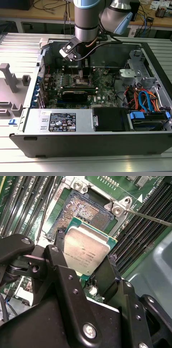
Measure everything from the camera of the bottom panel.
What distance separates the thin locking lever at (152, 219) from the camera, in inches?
Roughly 5.1 in.
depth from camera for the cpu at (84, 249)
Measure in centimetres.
Roughly 14.8 cm.
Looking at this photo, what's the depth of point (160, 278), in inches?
Roughly 6.9 in.
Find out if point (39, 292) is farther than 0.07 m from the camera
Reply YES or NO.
YES.
